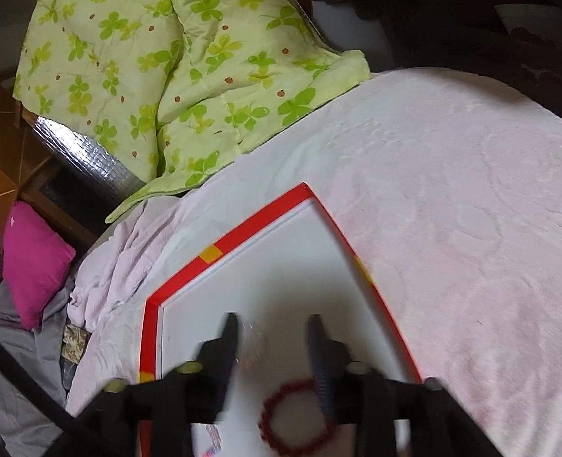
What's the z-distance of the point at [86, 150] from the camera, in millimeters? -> Approx. 732 millimeters.
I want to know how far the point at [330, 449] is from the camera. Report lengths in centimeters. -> Approx. 11.8 centimeters.
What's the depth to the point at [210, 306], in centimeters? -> Approx. 26.5 centimeters.
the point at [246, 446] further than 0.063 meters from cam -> Yes.
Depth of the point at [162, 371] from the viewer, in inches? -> Approx. 9.6 inches.
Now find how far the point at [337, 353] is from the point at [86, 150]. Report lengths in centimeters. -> Approx. 107.2 centimeters.
